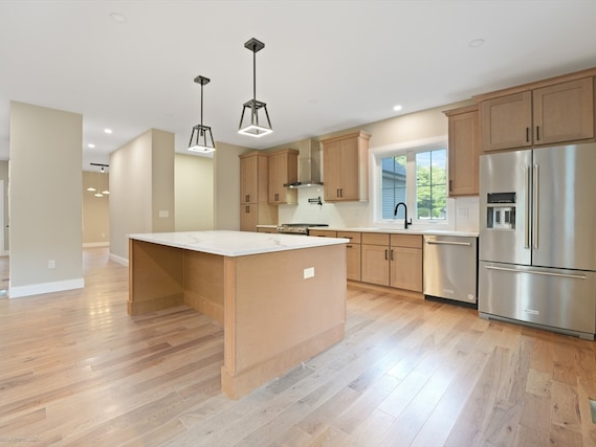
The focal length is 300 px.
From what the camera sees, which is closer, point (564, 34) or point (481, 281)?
point (564, 34)

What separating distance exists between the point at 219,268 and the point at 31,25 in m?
2.55

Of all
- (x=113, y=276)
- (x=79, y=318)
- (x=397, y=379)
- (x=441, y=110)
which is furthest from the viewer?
(x=113, y=276)

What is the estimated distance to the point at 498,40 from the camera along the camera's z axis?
8.66ft

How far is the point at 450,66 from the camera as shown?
10.2 ft

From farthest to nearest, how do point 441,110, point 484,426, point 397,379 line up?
point 441,110 > point 397,379 > point 484,426

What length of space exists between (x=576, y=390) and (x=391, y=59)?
3.02 meters

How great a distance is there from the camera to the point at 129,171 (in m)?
6.30

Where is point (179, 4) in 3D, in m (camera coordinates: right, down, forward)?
(-0.87, -1.61, 2.21)

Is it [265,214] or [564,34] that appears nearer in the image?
[564,34]

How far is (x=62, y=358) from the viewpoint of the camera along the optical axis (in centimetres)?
230

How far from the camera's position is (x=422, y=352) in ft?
7.95

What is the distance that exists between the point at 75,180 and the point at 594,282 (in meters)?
6.33

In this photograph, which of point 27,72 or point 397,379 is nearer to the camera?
point 397,379

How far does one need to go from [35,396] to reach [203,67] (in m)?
3.05

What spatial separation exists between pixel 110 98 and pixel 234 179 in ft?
9.55

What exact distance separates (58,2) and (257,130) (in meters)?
1.66

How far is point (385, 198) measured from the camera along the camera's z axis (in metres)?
4.93

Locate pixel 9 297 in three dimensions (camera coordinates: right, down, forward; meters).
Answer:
(-3.79, 0.98, 3.96)

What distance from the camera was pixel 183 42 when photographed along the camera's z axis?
2.69m

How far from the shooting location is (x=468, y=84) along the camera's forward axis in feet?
11.5

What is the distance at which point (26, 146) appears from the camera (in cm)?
414

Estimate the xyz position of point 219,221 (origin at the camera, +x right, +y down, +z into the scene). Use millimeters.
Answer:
(-1643, -45, 6304)
